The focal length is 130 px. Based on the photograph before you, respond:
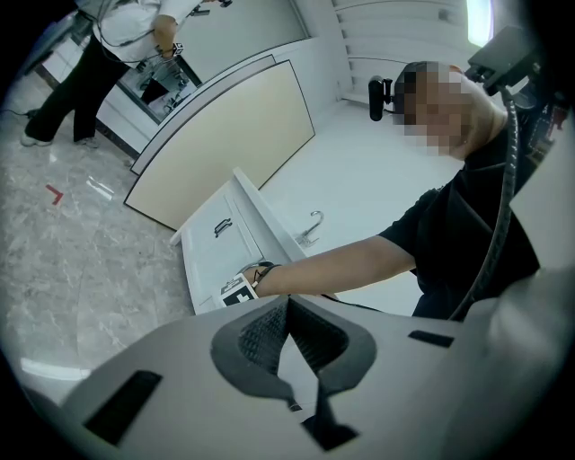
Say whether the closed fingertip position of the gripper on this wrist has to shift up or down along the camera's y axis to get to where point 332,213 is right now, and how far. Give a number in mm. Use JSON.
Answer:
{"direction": "up", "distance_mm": 178}

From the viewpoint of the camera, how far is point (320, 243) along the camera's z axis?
1.00 meters

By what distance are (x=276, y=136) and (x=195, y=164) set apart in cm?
83.0

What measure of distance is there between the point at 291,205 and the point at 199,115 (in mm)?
1058

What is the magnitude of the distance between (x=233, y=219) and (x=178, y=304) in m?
0.63

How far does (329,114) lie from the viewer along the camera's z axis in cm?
167.2

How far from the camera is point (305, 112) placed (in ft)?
4.19

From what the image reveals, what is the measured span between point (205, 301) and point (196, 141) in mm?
1087

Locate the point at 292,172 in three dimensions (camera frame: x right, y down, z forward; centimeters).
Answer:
(4.2, -61.1, 141.2)

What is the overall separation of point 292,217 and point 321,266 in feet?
3.07

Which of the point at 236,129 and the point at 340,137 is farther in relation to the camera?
the point at 340,137

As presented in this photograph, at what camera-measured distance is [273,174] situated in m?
1.50

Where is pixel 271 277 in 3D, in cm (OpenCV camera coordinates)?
(-3.5, 10.1, 27.0)

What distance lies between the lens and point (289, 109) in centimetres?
113.5

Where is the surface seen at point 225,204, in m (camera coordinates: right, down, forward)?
(-0.397, -0.153, 0.793)

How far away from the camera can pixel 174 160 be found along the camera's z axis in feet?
2.50

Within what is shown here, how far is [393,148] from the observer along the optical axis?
108.6 cm

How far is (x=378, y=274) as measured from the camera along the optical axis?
229mm

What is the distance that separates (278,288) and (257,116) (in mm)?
1369

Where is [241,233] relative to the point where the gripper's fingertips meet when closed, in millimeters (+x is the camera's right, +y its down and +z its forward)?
(-244, -32, 543)

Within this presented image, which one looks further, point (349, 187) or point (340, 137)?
point (340, 137)

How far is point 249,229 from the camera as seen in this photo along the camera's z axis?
0.64 meters

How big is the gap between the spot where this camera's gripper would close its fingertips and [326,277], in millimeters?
162

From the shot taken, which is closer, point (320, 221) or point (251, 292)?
point (251, 292)

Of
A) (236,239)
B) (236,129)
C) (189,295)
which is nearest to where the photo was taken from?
(236,239)

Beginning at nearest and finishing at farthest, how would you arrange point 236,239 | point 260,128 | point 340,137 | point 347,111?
1. point 236,239
2. point 260,128
3. point 340,137
4. point 347,111

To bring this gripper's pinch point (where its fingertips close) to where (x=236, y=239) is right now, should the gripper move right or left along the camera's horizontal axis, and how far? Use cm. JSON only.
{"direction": "left", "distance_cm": 26.6}
